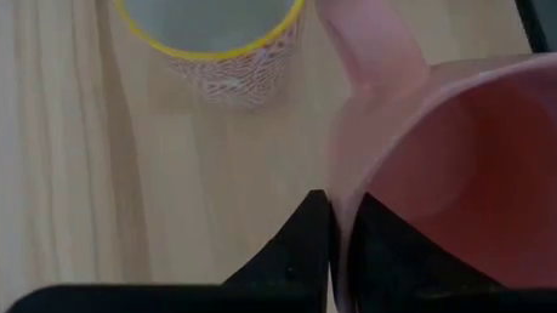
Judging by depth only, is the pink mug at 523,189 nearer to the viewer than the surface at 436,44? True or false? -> True
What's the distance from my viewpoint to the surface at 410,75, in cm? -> 10.3
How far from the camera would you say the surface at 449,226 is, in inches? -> 6.0
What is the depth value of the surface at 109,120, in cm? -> 42.5
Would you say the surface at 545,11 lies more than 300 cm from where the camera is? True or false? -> False
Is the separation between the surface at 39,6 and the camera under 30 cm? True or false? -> False
